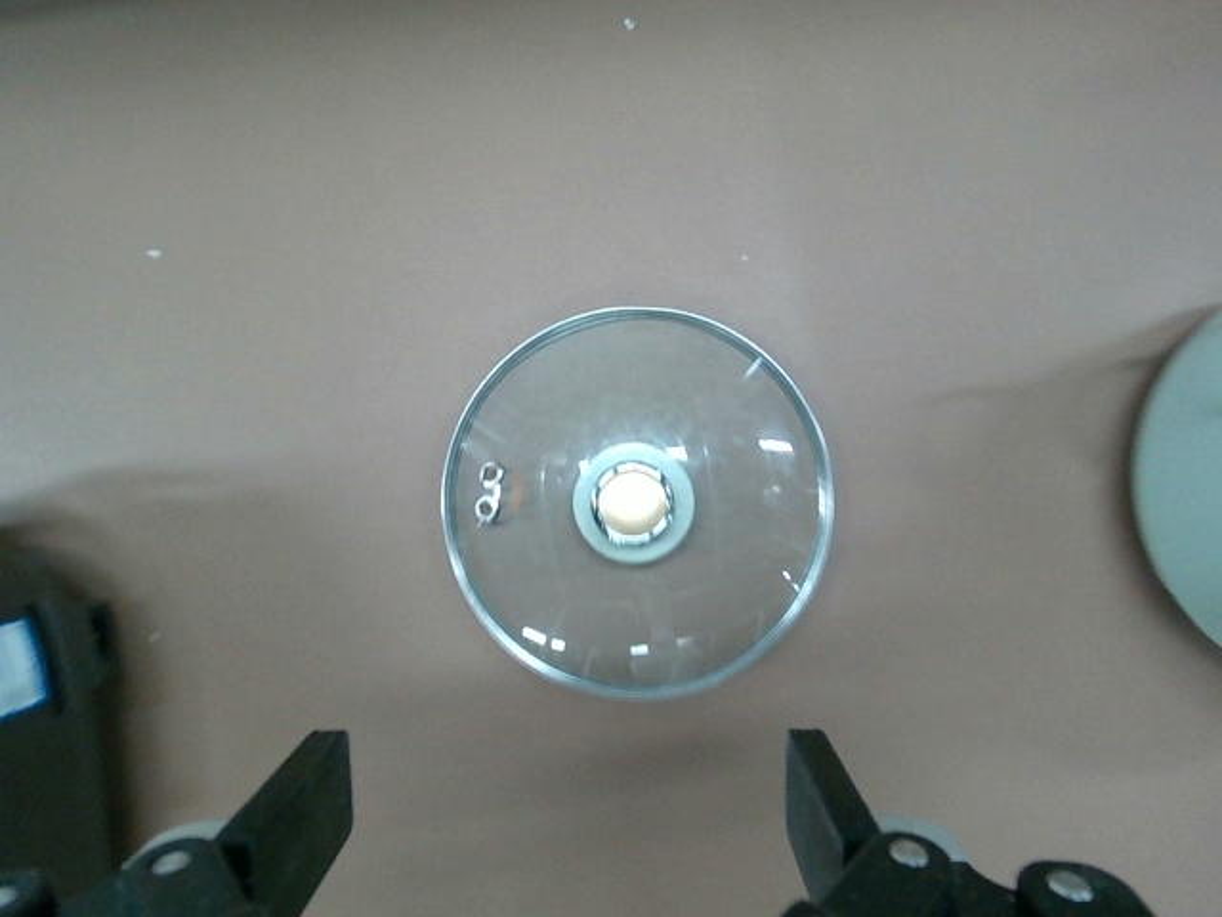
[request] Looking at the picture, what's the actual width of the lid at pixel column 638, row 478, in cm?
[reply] My estimate is 24 centimetres.
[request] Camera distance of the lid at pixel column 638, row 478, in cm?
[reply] Looks like 44 centimetres.
